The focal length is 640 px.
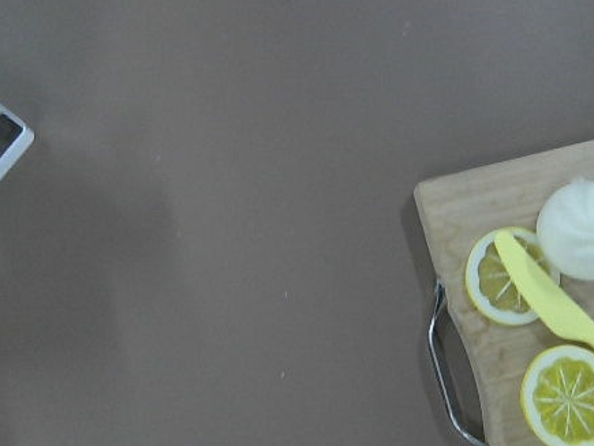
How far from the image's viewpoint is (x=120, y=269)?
407mm

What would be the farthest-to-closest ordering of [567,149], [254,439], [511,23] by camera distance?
1. [511,23]
2. [567,149]
3. [254,439]

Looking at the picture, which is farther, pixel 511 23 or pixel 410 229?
pixel 511 23

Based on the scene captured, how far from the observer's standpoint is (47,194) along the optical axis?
0.42 m

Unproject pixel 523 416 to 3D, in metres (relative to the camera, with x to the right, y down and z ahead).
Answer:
(0.134, 0.114, 0.369)

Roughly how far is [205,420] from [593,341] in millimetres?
236

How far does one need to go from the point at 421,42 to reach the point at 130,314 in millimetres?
268

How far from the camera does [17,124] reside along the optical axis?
1.387 feet

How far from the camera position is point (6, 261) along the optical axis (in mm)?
409

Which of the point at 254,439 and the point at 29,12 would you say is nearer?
the point at 254,439

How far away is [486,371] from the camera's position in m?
0.38

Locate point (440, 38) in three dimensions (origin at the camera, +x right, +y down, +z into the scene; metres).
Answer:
(0.100, -0.129, 0.444)

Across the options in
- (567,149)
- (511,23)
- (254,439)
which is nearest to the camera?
(254,439)

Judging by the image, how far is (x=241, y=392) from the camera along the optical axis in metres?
0.39

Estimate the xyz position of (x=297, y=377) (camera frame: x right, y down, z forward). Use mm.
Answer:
(0, 95, 392)

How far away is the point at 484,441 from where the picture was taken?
14.99 inches

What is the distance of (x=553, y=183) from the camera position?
0.40m

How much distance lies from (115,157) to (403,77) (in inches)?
7.95

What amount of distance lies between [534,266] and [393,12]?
0.20m

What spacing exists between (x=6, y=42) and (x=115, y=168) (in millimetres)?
120

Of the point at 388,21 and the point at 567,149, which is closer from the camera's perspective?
the point at 567,149

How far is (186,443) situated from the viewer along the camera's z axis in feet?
1.26

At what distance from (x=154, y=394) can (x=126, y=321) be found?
1.93 inches
